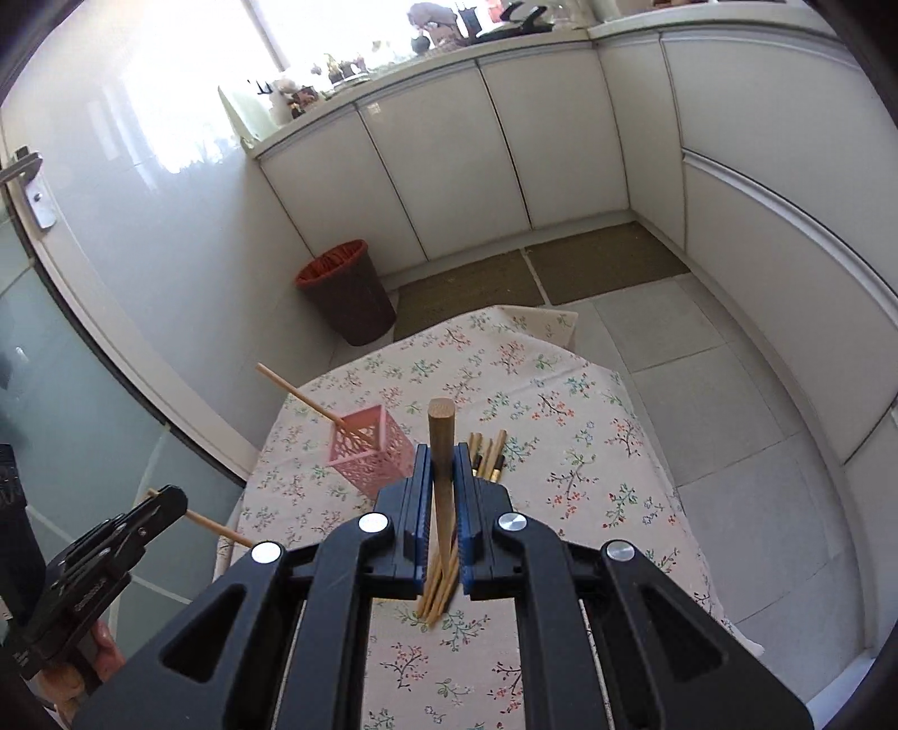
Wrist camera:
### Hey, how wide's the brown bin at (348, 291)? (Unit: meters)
Around 0.231 m

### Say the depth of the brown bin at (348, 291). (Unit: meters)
Around 1.013 m

